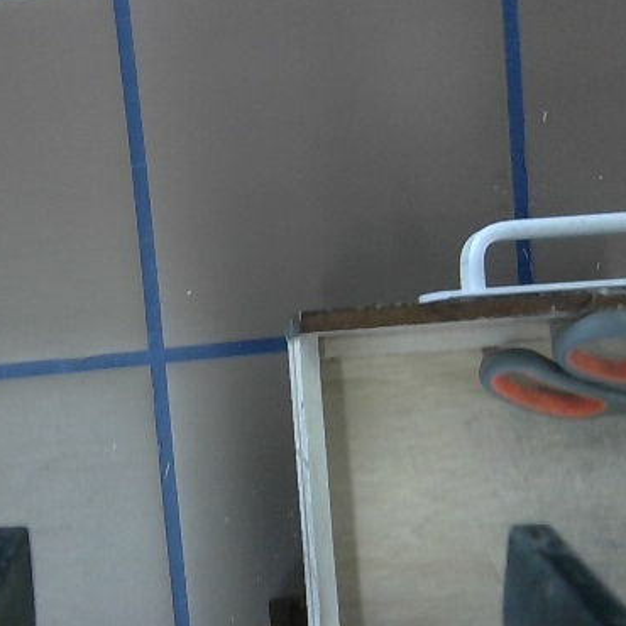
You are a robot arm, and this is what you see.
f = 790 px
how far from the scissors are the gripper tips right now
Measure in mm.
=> 255 millimetres.
